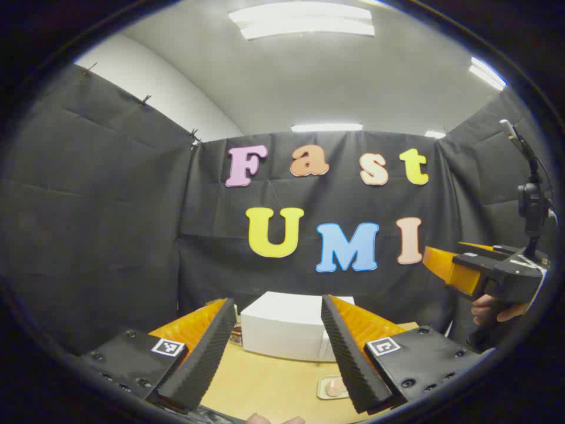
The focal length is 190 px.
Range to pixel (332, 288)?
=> 100.9 cm
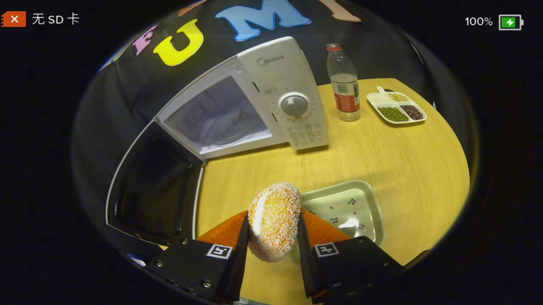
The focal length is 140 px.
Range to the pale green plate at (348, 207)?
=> 18.3 cm
